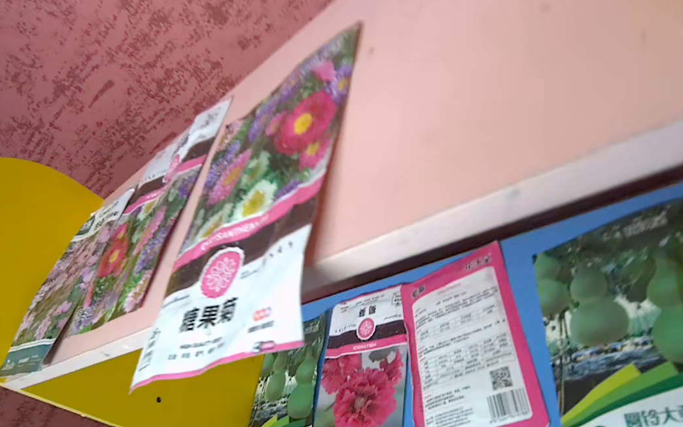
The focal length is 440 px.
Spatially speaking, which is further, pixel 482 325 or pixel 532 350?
pixel 482 325

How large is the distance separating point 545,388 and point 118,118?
56.2cm

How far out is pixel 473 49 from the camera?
0.522ft

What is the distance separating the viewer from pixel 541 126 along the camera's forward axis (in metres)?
0.119

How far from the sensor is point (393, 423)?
0.392 m

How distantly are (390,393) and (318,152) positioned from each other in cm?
29.9

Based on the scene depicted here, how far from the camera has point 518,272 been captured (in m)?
0.404

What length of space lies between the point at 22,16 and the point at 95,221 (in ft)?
0.792

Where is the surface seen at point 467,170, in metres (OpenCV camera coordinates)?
(0.035, -0.010, 0.127)

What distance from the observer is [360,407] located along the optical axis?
425 millimetres

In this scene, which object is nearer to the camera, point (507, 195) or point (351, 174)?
point (507, 195)

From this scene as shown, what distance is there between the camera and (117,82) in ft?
1.756

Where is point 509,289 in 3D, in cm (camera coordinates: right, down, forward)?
(15.2, 6.6, 40.0)

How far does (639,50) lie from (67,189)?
0.495 meters

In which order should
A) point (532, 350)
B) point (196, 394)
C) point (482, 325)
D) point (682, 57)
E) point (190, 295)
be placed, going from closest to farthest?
point (682, 57)
point (190, 295)
point (532, 350)
point (482, 325)
point (196, 394)

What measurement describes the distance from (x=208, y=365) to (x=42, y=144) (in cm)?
62.9

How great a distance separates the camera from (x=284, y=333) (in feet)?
0.443

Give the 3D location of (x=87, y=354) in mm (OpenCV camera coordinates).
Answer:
(-158, 82, 260)

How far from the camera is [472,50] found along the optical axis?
16.0cm

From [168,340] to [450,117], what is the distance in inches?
5.49

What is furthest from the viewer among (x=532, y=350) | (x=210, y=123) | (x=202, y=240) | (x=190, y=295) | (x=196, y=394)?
(x=196, y=394)

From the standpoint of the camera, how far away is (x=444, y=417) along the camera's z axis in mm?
365

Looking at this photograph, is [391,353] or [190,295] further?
[391,353]
